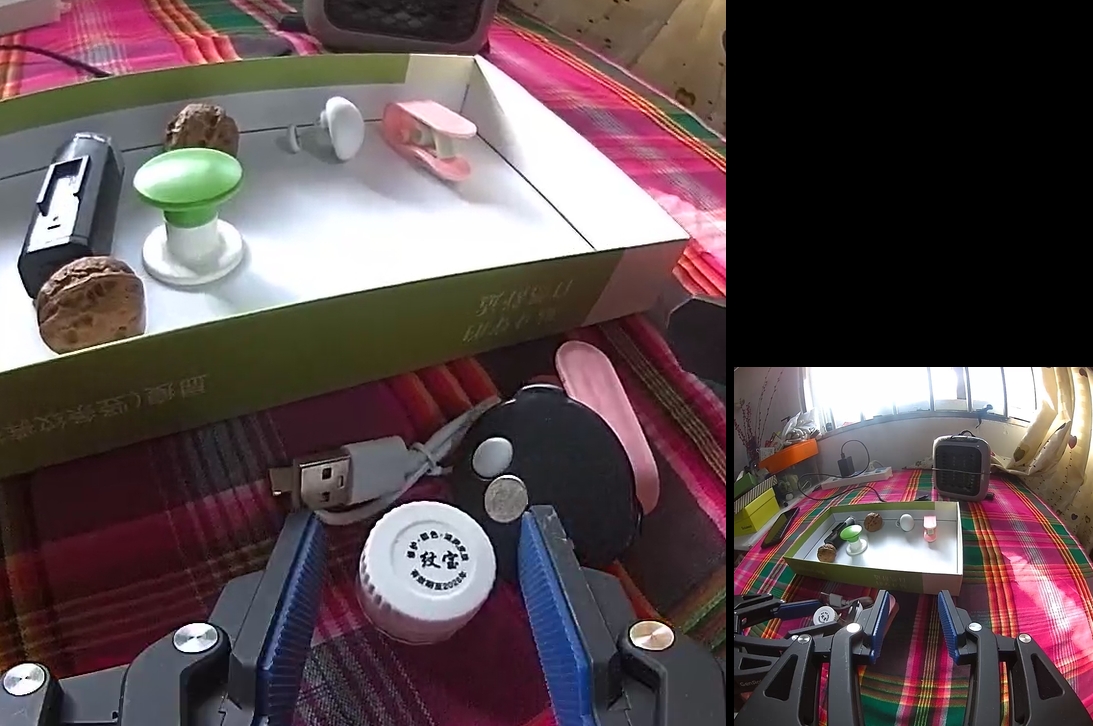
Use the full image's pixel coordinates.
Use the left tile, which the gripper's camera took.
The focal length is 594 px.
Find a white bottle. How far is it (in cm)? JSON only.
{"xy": [427, 569], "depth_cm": 11.0}
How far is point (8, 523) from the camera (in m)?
0.111
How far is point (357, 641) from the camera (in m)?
0.115
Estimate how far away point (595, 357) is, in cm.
15.2
